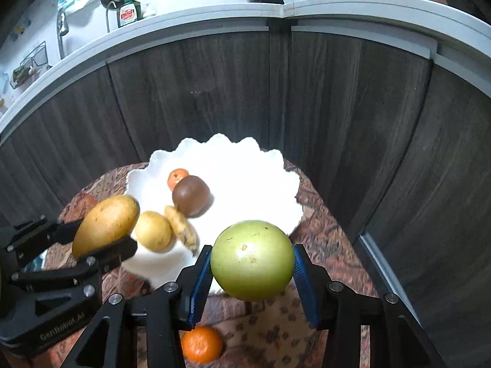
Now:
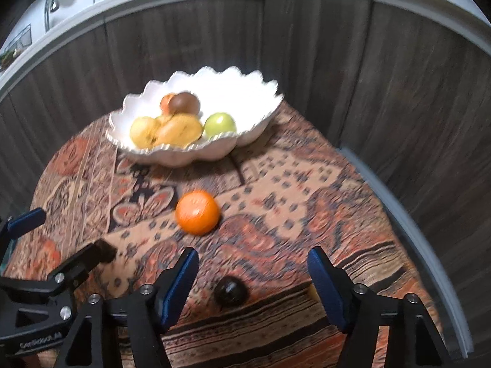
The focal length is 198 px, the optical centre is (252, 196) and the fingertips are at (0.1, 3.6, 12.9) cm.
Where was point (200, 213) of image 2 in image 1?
[202, 354]
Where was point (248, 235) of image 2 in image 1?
[247, 365]
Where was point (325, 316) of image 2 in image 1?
out of view
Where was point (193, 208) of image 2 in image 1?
[196, 349]
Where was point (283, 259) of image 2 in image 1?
out of view
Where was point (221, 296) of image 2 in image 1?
out of view
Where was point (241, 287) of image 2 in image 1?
out of view
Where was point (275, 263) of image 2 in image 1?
out of view
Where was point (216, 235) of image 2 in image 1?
[218, 361]
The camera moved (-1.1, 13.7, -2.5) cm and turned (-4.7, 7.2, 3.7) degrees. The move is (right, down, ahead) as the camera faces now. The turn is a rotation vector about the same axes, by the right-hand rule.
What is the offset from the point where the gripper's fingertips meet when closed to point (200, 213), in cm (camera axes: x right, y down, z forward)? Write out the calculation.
In image 1: (202, 354)
Lens distortion: too large to triangulate
Estimated depth ≈ 18.1 cm
Right of the camera ≈ -4.9 cm
Down from the camera ≈ 1.5 cm
From the fingertips = (right, down, depth) - fingertips = (-4.9, 1.5, 18.1) - (0.1, 3.6, 12.9) = (-5.0, -2.1, 5.2) cm
Is that point where the fingertips would close? no
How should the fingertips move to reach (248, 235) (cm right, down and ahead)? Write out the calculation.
In image 1: (247, 365)
Lens distortion: too large to triangulate
Estimated depth ≈ 20.0 cm
Right of the camera = (x - centre x) · depth / focal length = (248 - 252) · 20.0 / 198 = -0.4 cm
Down from the camera = (y - centre y) · depth / focal length = (235 - 196) · 20.0 / 198 = 3.9 cm
From the fingertips = (right, down, depth) - fingertips = (-0.4, 3.9, 20.0) - (0.1, 3.6, 12.9) = (-0.5, 0.3, 7.1) cm
Is that point where the fingertips would close? no
